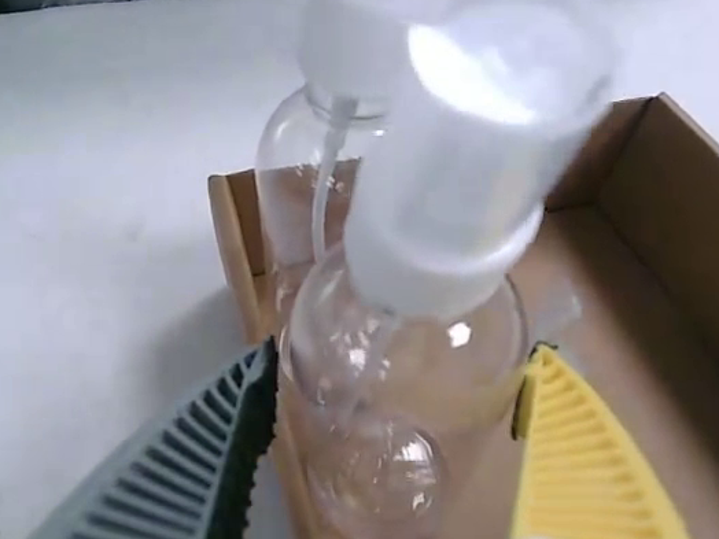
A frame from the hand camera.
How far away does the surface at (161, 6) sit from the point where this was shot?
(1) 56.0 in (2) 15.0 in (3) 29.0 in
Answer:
2
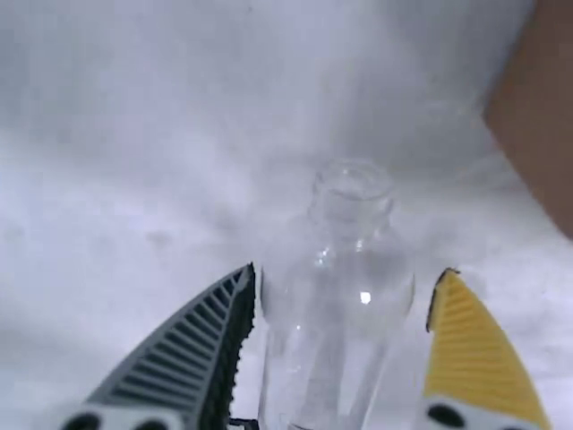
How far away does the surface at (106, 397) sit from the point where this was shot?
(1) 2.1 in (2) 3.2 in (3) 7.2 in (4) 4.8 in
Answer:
2
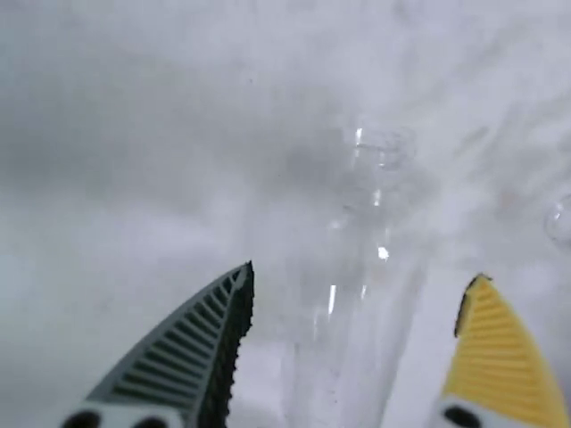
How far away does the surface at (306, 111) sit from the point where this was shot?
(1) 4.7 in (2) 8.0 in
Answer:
1
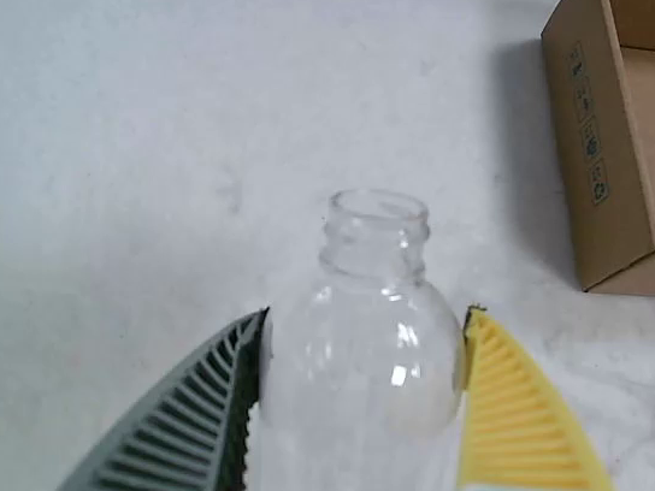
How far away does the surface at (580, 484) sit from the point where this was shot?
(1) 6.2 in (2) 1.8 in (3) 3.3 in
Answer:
3
